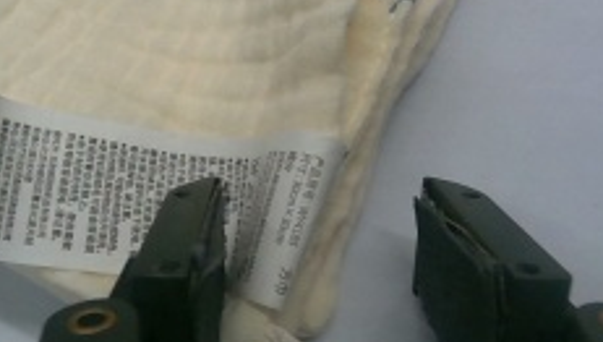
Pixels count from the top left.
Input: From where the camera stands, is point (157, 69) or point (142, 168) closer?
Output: Point (142, 168)
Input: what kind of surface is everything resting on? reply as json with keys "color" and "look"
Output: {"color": "pale bluish grey", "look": "plain and smooth"}
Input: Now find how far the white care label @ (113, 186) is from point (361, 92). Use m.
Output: 0.059 m
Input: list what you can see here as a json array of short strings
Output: ["folded cream cloth", "white label with printed text", "two dark gripper fingers", "pale surface"]
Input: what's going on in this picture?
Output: a dark two-fingered gripper is held open over a folded cream cloth with a white printed label along its edge.
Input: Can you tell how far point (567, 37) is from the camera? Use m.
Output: 0.144 m
